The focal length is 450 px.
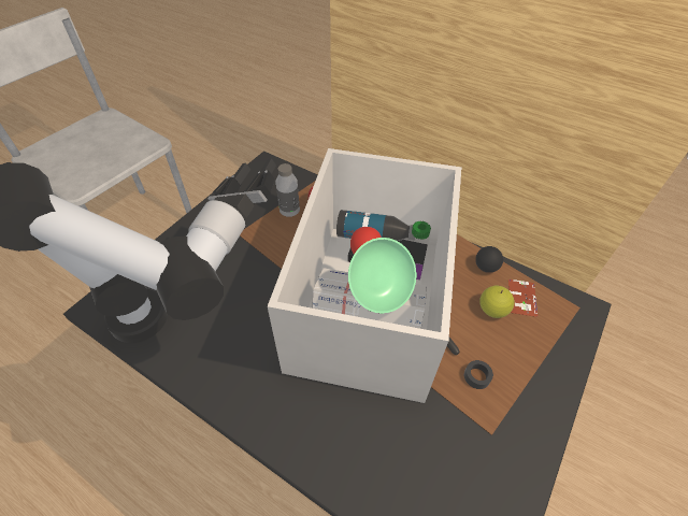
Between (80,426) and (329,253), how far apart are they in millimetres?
1137

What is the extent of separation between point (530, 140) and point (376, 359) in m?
0.785

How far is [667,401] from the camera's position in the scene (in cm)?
157.6

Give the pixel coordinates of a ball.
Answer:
(489, 259)

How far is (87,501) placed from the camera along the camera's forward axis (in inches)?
53.50

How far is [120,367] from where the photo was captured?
1.637 metres

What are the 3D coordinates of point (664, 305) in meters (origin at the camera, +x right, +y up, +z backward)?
(1.304, -0.194, -1.832)

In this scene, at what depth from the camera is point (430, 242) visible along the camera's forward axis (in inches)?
39.87

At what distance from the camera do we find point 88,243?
23.89 inches

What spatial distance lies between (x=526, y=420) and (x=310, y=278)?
1.503ft

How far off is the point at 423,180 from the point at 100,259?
0.577 metres

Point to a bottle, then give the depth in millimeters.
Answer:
(373, 220), 888 millimeters

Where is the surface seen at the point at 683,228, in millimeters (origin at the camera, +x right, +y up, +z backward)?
(1587, 138, -2110)

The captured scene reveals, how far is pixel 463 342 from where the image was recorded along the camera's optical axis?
2.838 ft

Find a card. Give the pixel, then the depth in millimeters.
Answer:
(524, 298), 931 millimeters

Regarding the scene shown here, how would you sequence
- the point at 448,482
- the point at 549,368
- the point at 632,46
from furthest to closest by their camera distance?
the point at 632,46
the point at 549,368
the point at 448,482

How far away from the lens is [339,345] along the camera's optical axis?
69.4 centimetres

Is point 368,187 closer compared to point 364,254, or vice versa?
point 364,254

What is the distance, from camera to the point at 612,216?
118.1 centimetres

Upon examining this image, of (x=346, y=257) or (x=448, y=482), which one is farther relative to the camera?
(x=346, y=257)
